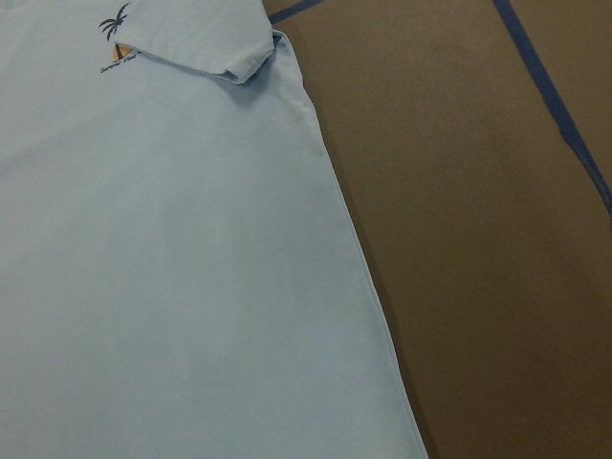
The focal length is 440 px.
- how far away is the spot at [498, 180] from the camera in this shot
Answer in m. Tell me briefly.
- The z-distance from the camera to the spot at [498, 180] is 0.286 m.
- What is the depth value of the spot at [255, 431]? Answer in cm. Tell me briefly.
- The estimated depth of the spot at [255, 431] from the camera is 28.5 cm.
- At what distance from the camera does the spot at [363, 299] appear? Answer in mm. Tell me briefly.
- The distance between the lens and the spot at [363, 299] is 288 mm.
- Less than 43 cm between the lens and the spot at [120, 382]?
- yep
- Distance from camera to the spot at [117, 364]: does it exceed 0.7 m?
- nope
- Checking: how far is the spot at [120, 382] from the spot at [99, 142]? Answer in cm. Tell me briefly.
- The distance from the spot at [120, 382] to the spot at [99, 142] is 20.7 cm.
